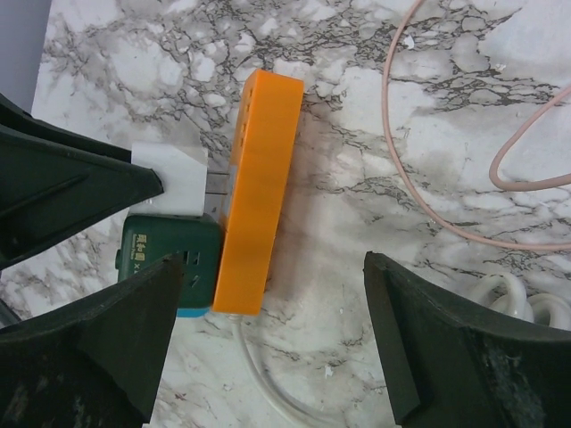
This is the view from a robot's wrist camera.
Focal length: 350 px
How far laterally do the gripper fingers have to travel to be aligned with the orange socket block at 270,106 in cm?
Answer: 0.4 centimeters to the left
